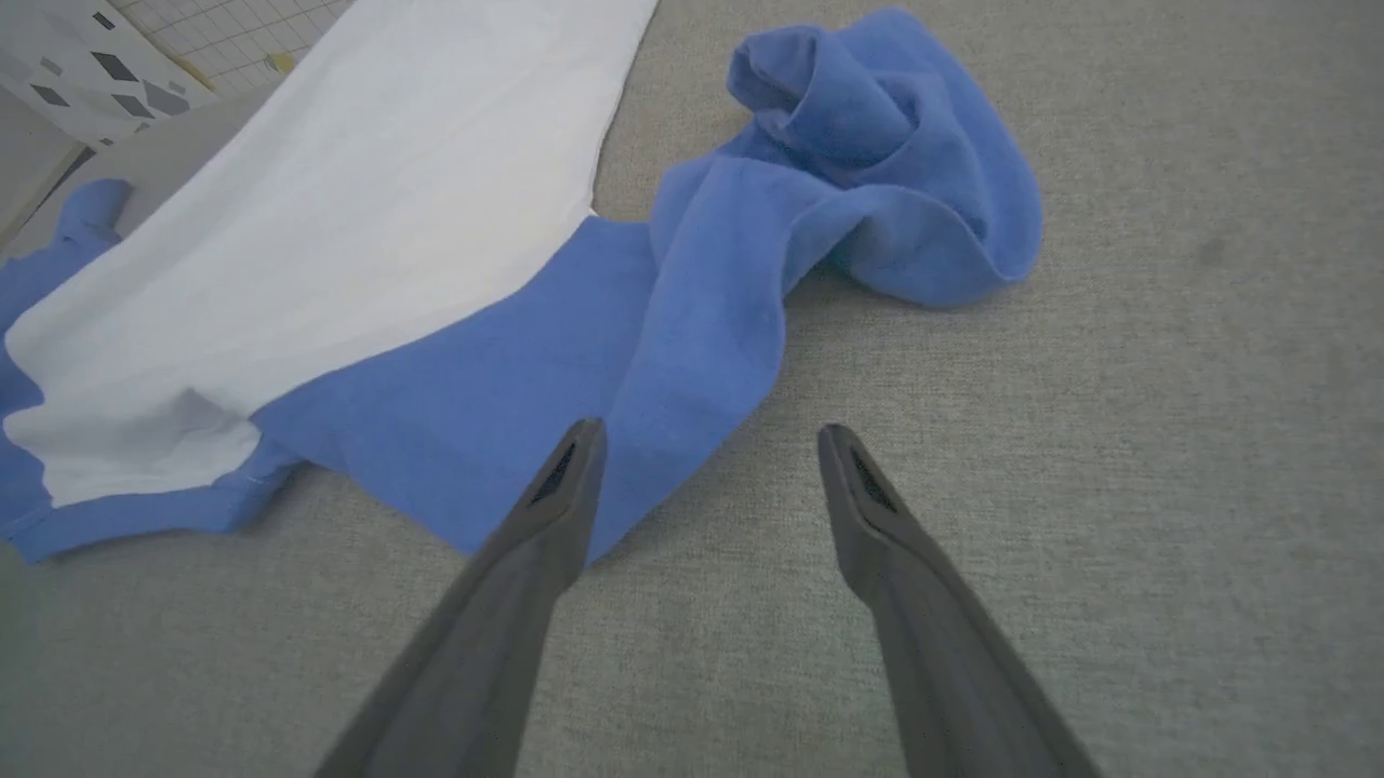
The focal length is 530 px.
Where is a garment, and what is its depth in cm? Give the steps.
Pixel: (478, 396)
Edge pixels: (373, 494), (982, 94)
Span in pixels = √((982 - 373)² + (494 - 94)²) = 729 px
Real span ≈ 24.7 cm
Distance from the camera = focal length × real span / span in pixels = 530 × 24.7 / 729 = 18.0 cm
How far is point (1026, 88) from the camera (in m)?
0.197
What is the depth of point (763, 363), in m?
0.143
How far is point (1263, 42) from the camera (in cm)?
18.5
